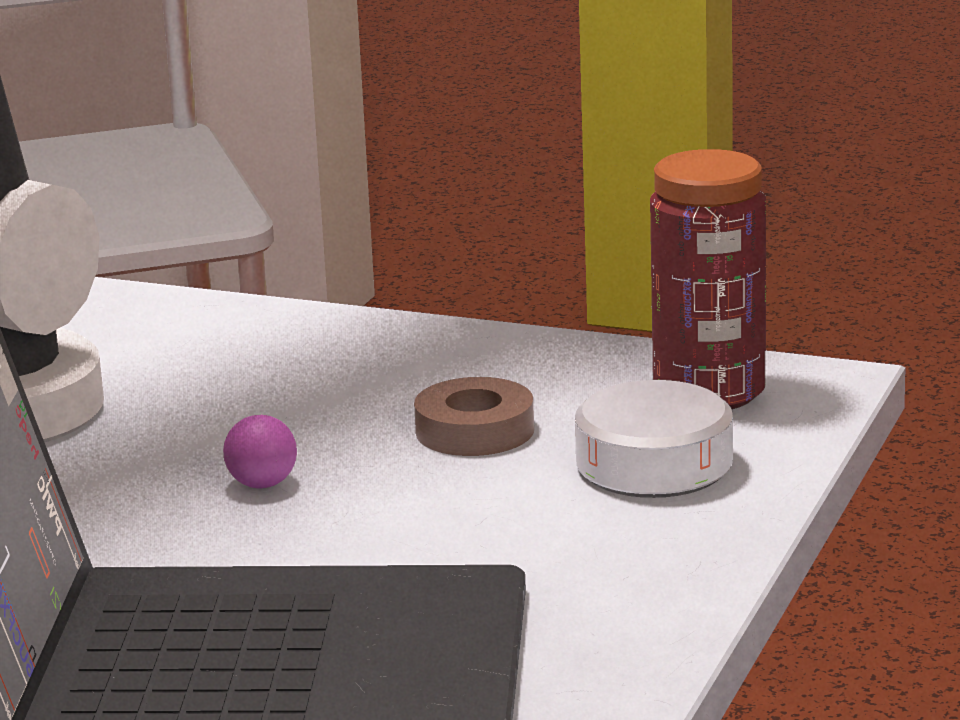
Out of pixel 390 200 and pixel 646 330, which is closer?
pixel 646 330

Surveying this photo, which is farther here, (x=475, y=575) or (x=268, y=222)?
(x=268, y=222)

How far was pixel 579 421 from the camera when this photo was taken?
138.7cm

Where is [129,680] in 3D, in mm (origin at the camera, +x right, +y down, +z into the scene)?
(-161, 147, 1187)

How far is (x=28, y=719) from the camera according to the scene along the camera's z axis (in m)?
1.160

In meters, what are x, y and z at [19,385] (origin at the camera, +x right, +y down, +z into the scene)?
(-0.224, 0.012, 1.258)

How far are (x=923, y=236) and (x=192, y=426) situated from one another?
2599 millimetres

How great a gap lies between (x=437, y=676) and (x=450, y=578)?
0.096m

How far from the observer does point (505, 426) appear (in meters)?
1.428

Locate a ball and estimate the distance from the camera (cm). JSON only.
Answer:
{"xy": [260, 451], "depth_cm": 137.8}

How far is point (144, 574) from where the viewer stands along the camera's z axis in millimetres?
1287

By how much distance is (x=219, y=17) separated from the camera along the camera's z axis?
352.2 cm

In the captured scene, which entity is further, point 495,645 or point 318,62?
point 318,62

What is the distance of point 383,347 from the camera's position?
1.580 m

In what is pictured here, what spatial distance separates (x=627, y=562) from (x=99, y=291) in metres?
0.524

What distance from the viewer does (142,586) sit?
4.182ft

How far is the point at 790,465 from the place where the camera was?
140.1 centimetres

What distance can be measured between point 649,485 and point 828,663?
143.0cm
